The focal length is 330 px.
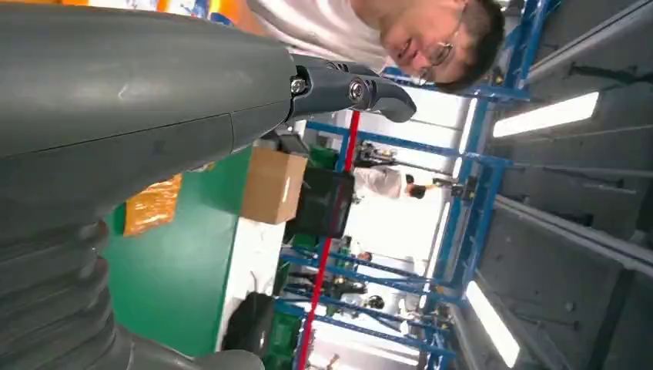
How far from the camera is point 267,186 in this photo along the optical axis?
0.96 meters

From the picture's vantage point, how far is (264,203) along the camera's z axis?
0.96m

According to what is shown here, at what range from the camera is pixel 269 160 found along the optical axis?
955 mm
